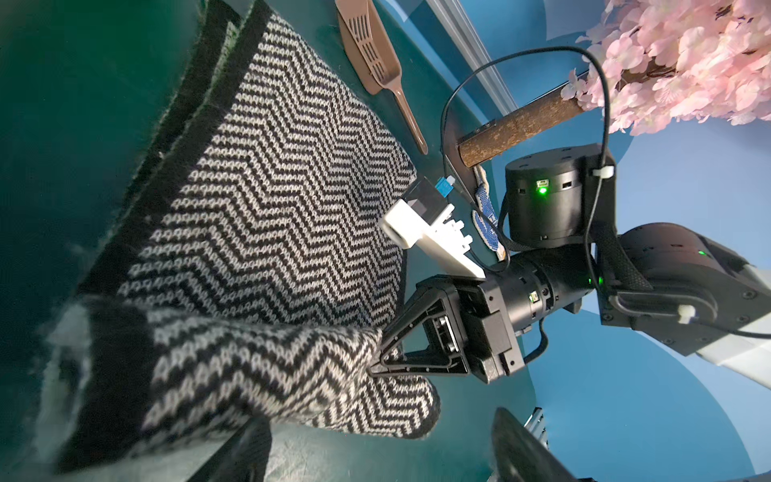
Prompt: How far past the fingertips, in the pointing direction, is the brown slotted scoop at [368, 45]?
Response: 34.1 cm.

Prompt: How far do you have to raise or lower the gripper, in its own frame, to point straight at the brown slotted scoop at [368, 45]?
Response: Move the gripper 15.0 cm up.

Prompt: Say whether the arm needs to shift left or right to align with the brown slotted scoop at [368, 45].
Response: I'm going with left.

